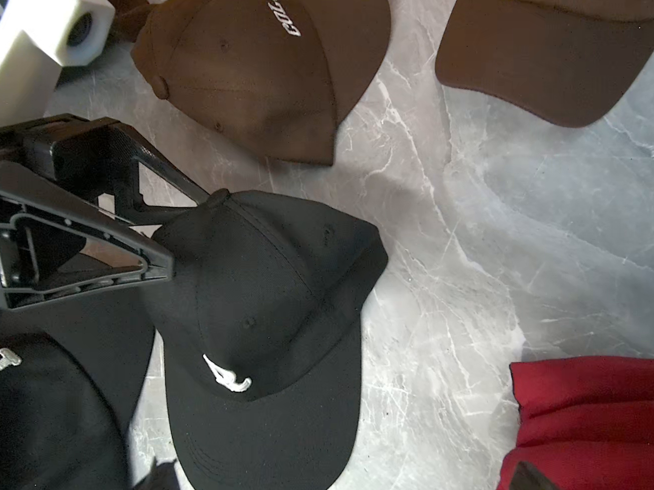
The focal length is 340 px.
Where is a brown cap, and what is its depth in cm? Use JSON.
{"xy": [265, 67], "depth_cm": 26.7}
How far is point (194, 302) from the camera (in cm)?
20.7
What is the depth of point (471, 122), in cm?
29.5
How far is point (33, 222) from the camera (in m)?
0.156
